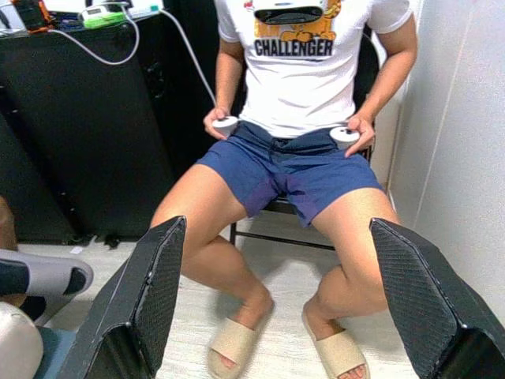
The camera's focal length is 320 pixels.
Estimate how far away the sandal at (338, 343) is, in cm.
82.5
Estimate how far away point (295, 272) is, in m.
1.129
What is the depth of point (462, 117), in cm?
66.8
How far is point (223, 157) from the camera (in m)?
0.769
